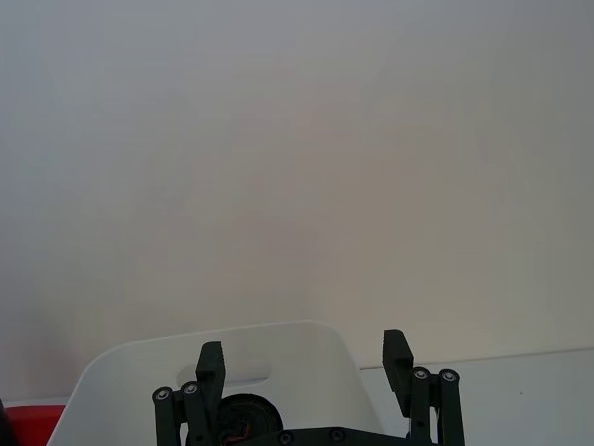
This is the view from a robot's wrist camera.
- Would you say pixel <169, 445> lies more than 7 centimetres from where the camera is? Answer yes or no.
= yes
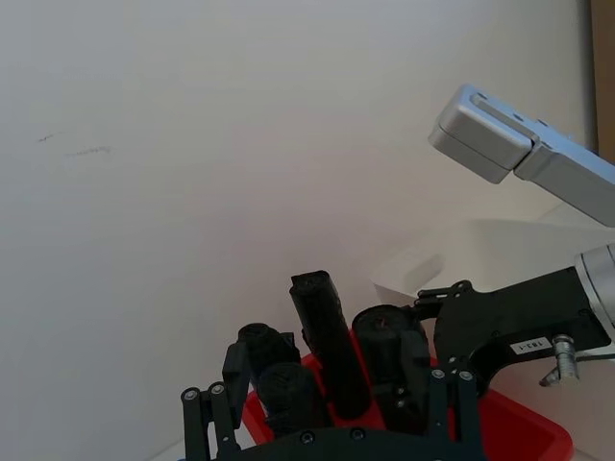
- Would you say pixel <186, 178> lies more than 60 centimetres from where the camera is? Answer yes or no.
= no
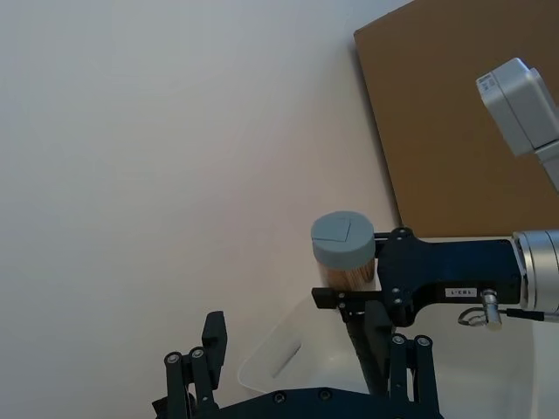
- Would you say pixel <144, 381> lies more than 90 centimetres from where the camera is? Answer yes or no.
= no
